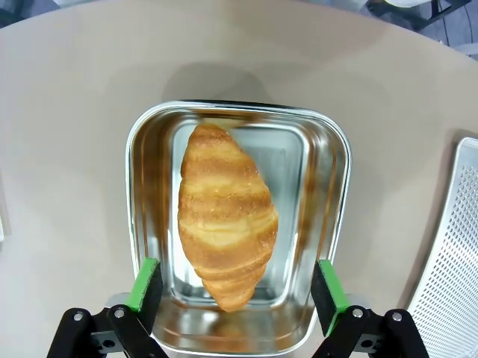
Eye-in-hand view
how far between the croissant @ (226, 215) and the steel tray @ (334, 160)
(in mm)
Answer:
73
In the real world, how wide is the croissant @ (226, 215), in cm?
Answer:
6.6
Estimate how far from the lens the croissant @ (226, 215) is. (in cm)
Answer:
16.0
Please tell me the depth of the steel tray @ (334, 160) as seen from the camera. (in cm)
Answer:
15.4
